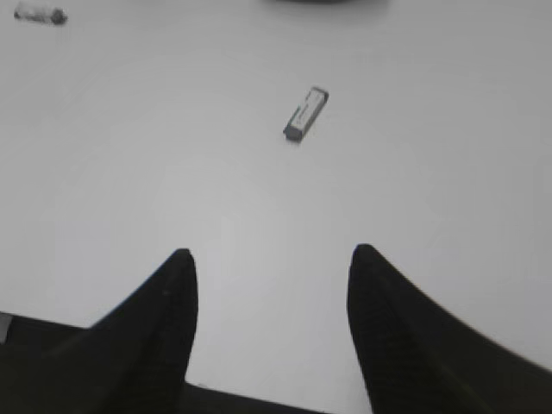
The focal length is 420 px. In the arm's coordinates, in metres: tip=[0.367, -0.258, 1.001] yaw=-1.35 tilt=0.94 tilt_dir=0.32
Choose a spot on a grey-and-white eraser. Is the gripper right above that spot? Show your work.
Grey-and-white eraser: at (309, 108)
Where the gripper would land: (308, 368)
Error right in the image ≈ 0.013 m
Error up in the image ≈ 0.223 m
Image right, in the arm's axes = (cos(yaw), sin(yaw)) = (cos(-1.35), sin(-1.35)) = (0.219, -0.976)
Image up, in the arm's axes = (-sin(yaw), cos(yaw)) = (0.976, 0.219)
Move = error right × image right + error up × image up = 0.013 × (0.219, -0.976) + 0.223 × (0.976, 0.219) = (0.220, 0.036) m
Target = tip + move = (0.367, -0.258) + (0.220, 0.036) = (0.587, -0.222) m
Distance to move = √(0.220² + 0.036²) = 0.223 m
Lined up (within 0.02 m)? 0.223 ≥ 0.02, so no
